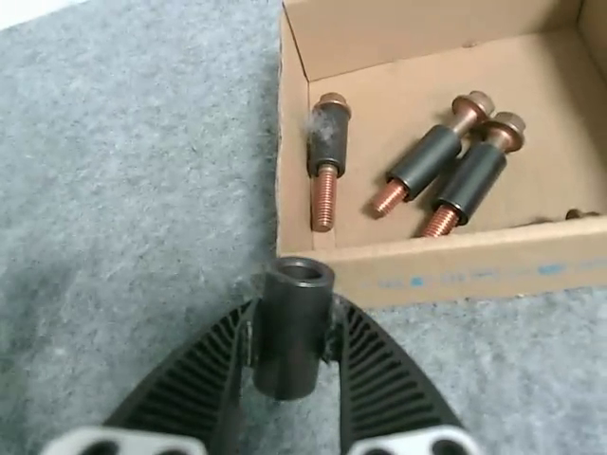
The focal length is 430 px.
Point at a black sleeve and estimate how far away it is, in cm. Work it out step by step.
Position in the image: (293, 327)
Edges: (270, 396), (310, 259)
Size in pixels = √((310 − 270)² + (396 − 259)²) = 143 px
Actual size ≈ 4.0 cm
Depth = focal length × actual size ÷ size in pixels = 430 × 4.0 ÷ 143 = 12.0 cm
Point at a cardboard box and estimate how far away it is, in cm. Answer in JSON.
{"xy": [446, 266], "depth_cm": 14.1}
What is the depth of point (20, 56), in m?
0.351
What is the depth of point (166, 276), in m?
0.208
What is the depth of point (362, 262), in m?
0.137
